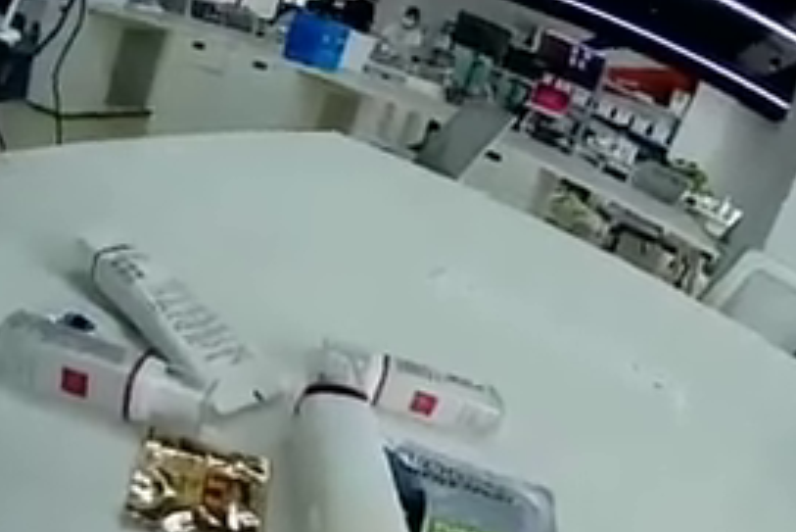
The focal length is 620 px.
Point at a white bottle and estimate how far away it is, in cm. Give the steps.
Location: (353, 509)
Opposite edges: (298, 522), (401, 500)
Size in the image = √((401 − 298)² + (522 − 500)²) = 105 px
Physical size ≈ 4.4 cm
Distance = focal length × physical size ÷ size in the image = 620 × 4.4 ÷ 105 = 26.0 cm
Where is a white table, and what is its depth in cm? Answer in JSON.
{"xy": [674, 518], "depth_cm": 38.5}
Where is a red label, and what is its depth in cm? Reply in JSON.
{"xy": [77, 377], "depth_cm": 28.6}
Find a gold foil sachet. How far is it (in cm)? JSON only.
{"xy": [198, 492], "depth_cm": 27.2}
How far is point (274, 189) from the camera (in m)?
0.741
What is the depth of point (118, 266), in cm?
38.0
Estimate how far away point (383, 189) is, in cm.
93.1
